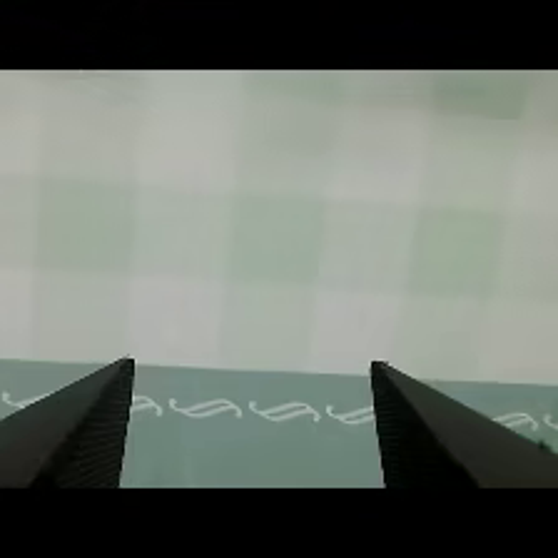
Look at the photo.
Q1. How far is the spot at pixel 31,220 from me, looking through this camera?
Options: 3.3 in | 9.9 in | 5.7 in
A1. 9.9 in

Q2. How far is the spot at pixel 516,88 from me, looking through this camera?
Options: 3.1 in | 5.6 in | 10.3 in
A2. 10.3 in

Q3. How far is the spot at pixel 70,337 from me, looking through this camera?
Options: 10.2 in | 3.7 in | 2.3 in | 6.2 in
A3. 10.2 in

